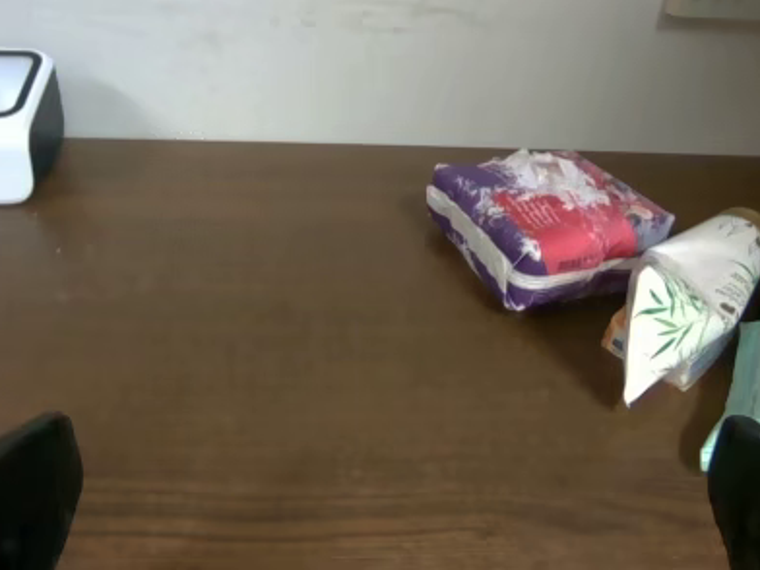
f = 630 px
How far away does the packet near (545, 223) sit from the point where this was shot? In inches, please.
roughly 15.2 in
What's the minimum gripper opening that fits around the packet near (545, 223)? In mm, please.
roughly 136 mm
